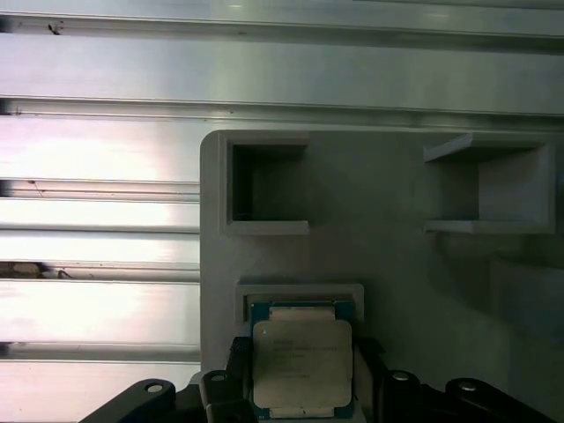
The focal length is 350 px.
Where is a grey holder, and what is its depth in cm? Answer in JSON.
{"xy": [515, 167], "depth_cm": 14.3}
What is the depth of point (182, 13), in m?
0.169
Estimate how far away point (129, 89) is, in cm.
16.9
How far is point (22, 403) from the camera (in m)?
0.171
